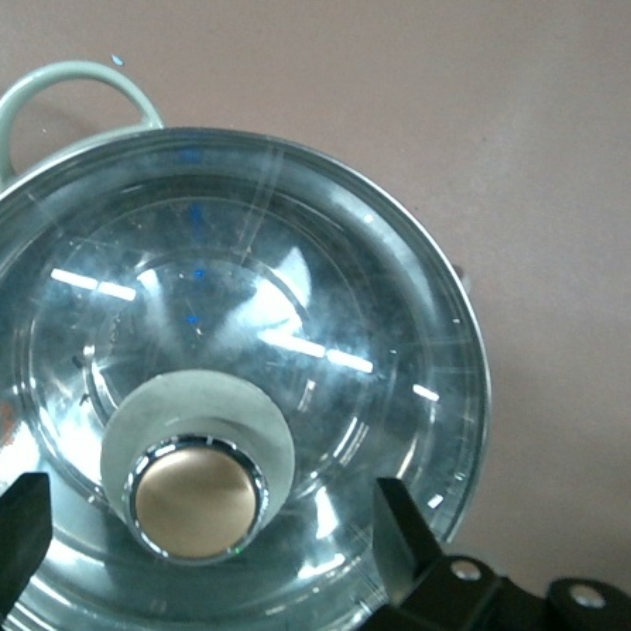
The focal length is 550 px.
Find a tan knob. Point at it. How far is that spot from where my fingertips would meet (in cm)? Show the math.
Where the fingertips would meet: at (212, 506), depth ≈ 16.4 cm
Tan knob: at (196, 497), depth ≈ 16.2 cm
Forward = object depth - fingertip depth = 16.2 - 16.4 = -0.2 cm
Right of the fingertips ≈ -0.5 cm
Down from the fingertips ≈ -0.3 cm
Total distance = √(forward² + right² + down²) = √((-0.2)² + (-0.5)² + (-0.3)²) = 0.6 cm
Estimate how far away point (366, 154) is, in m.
0.34
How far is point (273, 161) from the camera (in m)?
0.21
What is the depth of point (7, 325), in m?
0.22
